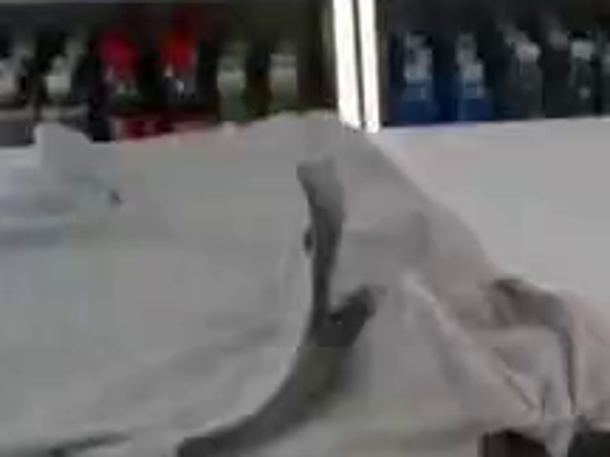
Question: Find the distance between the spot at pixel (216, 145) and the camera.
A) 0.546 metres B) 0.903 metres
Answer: A

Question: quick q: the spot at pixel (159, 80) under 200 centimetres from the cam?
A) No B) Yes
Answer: B

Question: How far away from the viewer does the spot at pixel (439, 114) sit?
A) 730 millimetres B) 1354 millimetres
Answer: B

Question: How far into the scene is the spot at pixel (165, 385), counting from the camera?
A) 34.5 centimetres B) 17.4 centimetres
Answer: A

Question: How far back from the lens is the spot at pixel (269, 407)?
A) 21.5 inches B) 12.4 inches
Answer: B

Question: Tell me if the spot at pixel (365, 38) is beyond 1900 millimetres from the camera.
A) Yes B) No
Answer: B

